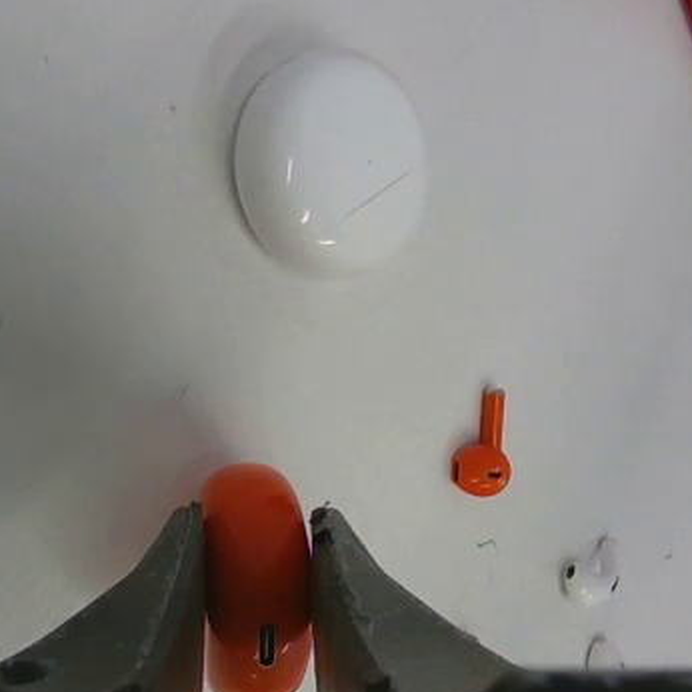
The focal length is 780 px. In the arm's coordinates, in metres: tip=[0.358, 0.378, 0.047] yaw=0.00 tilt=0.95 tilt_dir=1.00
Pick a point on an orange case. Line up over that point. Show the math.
Orange case: at (257, 623)
Where the gripper would land: (262, 522)
Error right in the picture ~ -0.011 m
Error up in the picture ~ -0.014 m
Picture right, in the arm's axes = (cos(yaw), sin(yaw)) = (cos(0.00), sin(0.00)) = (1.000, 0.000)
Picture up, in the arm's axes = (-sin(yaw), cos(yaw)) = (0.000, 1.000)
Move = error right * picture right + error up * picture up = -0.011 * (1.000, 0.000) + (-0.014) * (0.000, 1.000) = (-0.011, -0.014) m
Goal = tip + move = (0.358, 0.378) + (-0.011, -0.014) = (0.347, 0.364) m
Length of the move = sqrt((-0.011)**2 + (-0.014)**2) = 0.018 m
Lined up already (within 0.02 m)? 0.018 < 0.02, so yes
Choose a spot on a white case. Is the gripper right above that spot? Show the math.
White case: at (331, 163)
Where the gripper would land: (262, 522)
Error right in the picture ~ 0.025 m
Error up in the picture ~ 0.071 m
Picture right, in the arm's axes = (cos(yaw), sin(yaw)) = (cos(0.00), sin(0.00)) = (1.000, 0.000)
Picture up, in the arm's axes = (-sin(yaw), cos(yaw)) = (0.000, 1.000)
Move = error right * picture right + error up * picture up = 0.025 * (1.000, 0.000) + 0.071 * (0.000, 1.000) = (0.025, 0.071) m
Goal = tip + move = (0.358, 0.378) + (0.025, 0.071) = (0.383, 0.449) m
Length of the move = sqrt(0.025**2 + 0.071**2) = 0.075 m
Lined up (within 0.02 m)? 0.075 >= 0.02, so no
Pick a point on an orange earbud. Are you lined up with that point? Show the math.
Orange earbud: at (483, 455)
Where the gripper would land: (262, 522)
Error right in the picture ~ 0.098 m
Error up in the picture ~ 0.000 m
Picture right, in the arm's axes = (cos(yaw), sin(yaw)) = (cos(0.00), sin(0.00)) = (1.000, 0.000)
Picture up, in the arm's axes = (-sin(yaw), cos(yaw)) = (0.000, 1.000)
Move = error right * picture right + error up * picture up = 0.098 * (1.000, 0.000) + 0.000 * (0.000, 1.000) = (0.098, 0.000) m
Goal = tip + move = (0.358, 0.378) + (0.098, 0.000) = (0.456, 0.378) m
Length of the move = sqrt(0.098**2 + 0.000**2) = 0.098 m
Lined up (within 0.02 m)? 0.098 >= 0.02, so no
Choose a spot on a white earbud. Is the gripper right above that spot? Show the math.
White earbud: at (591, 579)
Where the gripper would land: (262, 522)
Error right in the picture ~ 0.160 m
Error up in the picture ~ -0.050 m
Picture right, in the arm's axes = (cos(yaw), sin(yaw)) = (cos(0.00), sin(0.00)) = (1.000, 0.000)
Picture up, in the arm's axes = (-sin(yaw), cos(yaw)) = (0.000, 1.000)
Move = error right * picture right + error up * picture up = 0.160 * (1.000, 0.000) + (-0.050) * (0.000, 1.000) = (0.160, -0.050) m
Goal = tip + move = (0.358, 0.378) + (0.160, -0.050) = (0.518, 0.328) m
Length of the move = sqrt(0.160**2 + (-0.050)**2) = 0.168 m
Lined up (within 0.02 m)? 0.168 >= 0.02, so no
